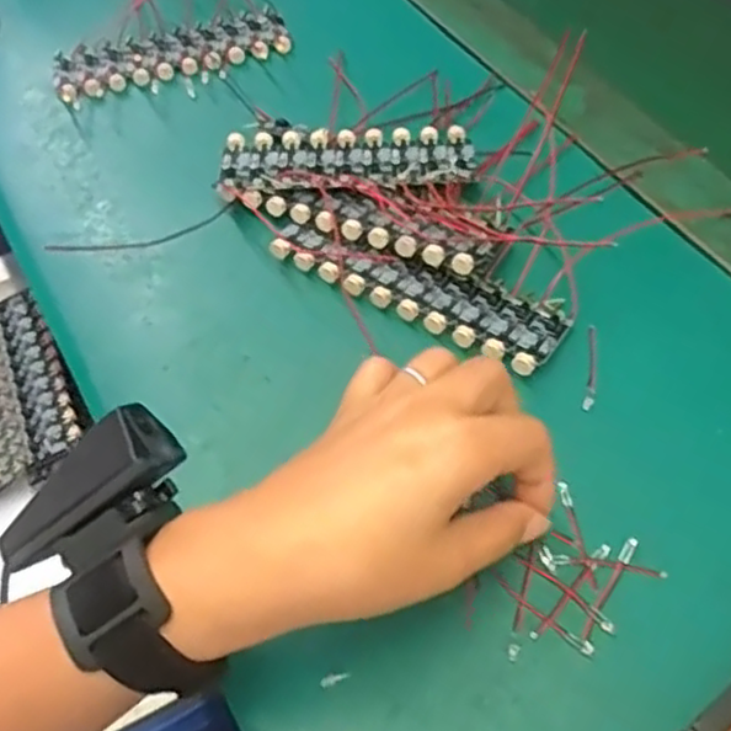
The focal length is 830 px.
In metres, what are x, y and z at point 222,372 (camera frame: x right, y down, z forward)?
(-0.070, 0.003, 0.405)

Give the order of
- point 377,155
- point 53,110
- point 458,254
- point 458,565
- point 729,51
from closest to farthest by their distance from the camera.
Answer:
point 458,565
point 458,254
point 377,155
point 53,110
point 729,51

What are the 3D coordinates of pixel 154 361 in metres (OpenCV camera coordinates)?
(-0.104, -0.002, 0.410)

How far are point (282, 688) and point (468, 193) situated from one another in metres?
0.26

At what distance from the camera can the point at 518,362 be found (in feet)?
1.26

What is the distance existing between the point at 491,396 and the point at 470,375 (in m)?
0.01

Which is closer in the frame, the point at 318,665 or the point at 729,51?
the point at 318,665

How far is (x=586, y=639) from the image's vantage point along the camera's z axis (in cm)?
32.1

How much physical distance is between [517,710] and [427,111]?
339 mm

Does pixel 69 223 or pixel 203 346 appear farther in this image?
pixel 69 223

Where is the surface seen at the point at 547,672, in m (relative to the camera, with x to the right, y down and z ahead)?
(0.070, 0.118, 0.317)

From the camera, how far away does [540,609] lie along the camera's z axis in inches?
13.01

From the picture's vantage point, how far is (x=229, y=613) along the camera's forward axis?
0.866 ft

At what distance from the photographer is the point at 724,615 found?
320 mm

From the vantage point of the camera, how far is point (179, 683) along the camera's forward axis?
0.893 ft

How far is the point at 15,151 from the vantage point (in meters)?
0.51

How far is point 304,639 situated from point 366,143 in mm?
276

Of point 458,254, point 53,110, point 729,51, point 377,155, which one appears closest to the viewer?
point 458,254

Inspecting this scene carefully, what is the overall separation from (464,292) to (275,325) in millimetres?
97

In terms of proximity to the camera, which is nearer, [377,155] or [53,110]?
[377,155]

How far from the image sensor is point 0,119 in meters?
0.53

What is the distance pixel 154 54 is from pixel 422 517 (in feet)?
1.31

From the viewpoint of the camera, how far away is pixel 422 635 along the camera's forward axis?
1.072ft
